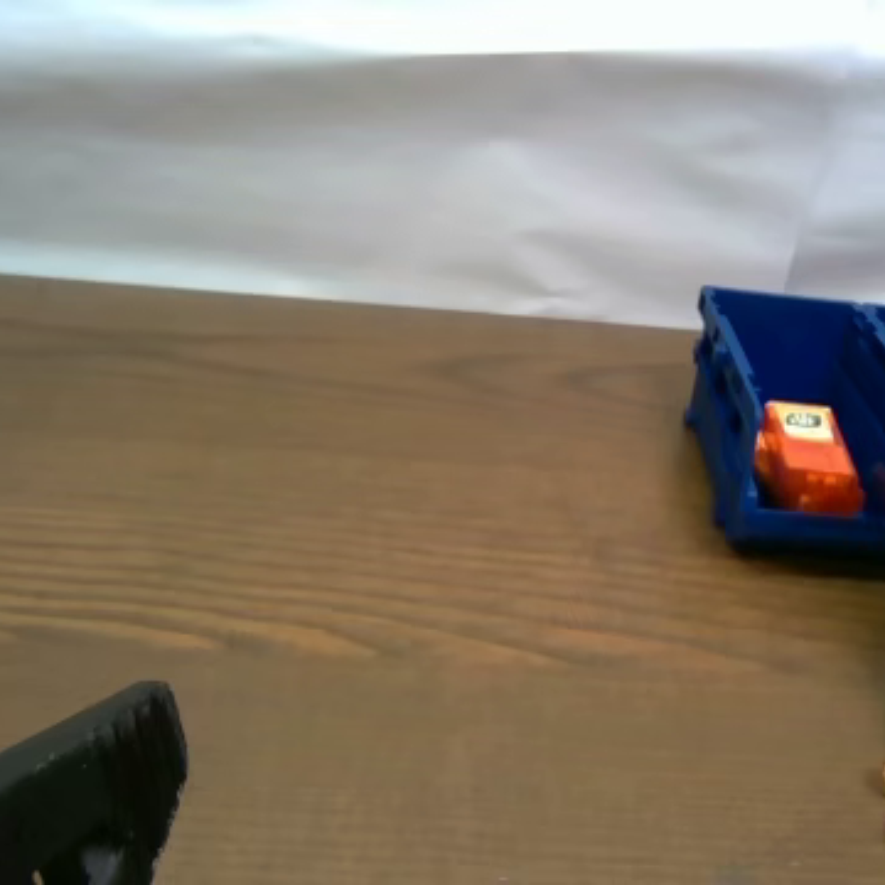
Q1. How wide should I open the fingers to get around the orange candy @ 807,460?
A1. 4.6 centimeters

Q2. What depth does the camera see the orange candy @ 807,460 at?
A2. 39.1 centimeters

